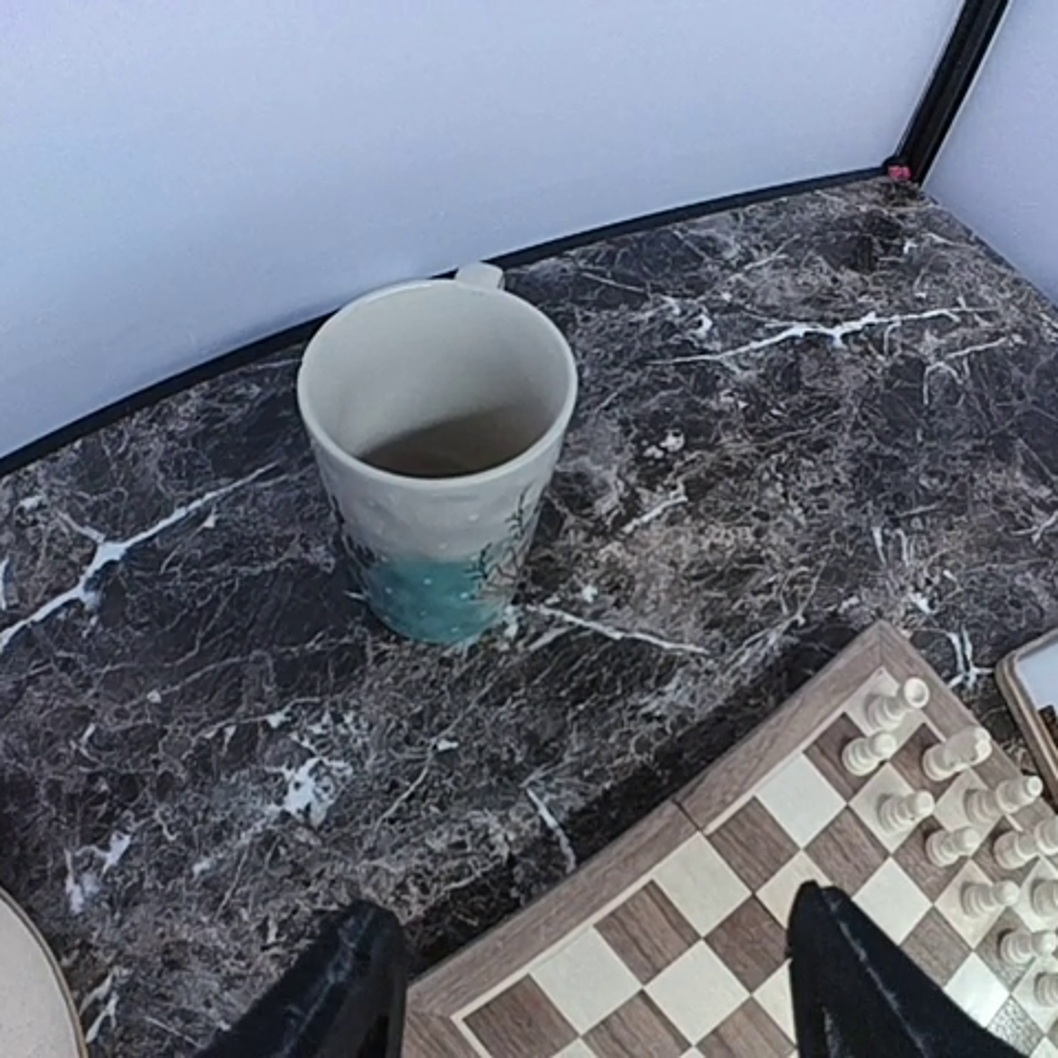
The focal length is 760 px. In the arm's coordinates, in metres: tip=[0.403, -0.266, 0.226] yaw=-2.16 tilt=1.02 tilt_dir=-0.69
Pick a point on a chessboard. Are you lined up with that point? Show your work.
Chessboard: pixel (651, 957)
Going straight down, the gripper lands at: (515, 965)
Error right in the picture ≈ 0.050 m
Error up in the picture ≈ 0.004 m
Picture right, in the arm's axes = (cos(yaw), sin(yaw)) = (cos(-2.16), sin(-2.16)) = (-0.556, -0.831)
Picture up, in the arm's axes = (-sin(yaw), cos(yaw)) = (0.831, -0.556)
Move = error right × picture right + error up × picture up = 0.050 × (-0.556, -0.831) + 0.004 × (0.831, -0.556) = (-0.024, -0.044) m
Goal = tip + move = (0.403, -0.266) + (-0.024, -0.044) = (0.379, -0.310) m
Distance to move = √((-0.024)² + (-0.044)²) = 0.050 m
Lined up (within 0.02 m)? 0.050 ≥ 0.02, so no
